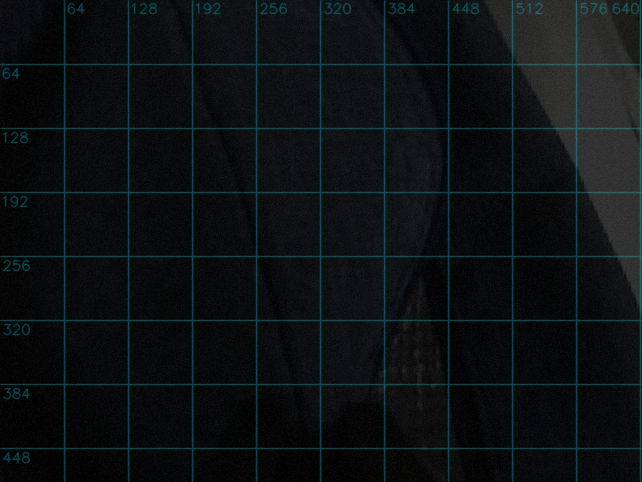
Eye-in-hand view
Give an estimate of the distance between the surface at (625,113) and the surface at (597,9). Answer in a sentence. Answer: A straight line from the surface at (625,113) to the surface at (597,9) would be 6.4 cm long.
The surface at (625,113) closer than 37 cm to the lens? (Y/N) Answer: N
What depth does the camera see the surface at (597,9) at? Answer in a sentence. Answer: Seen from the camera, the surface at (597,9) lies at a depth of 51.5 cm.
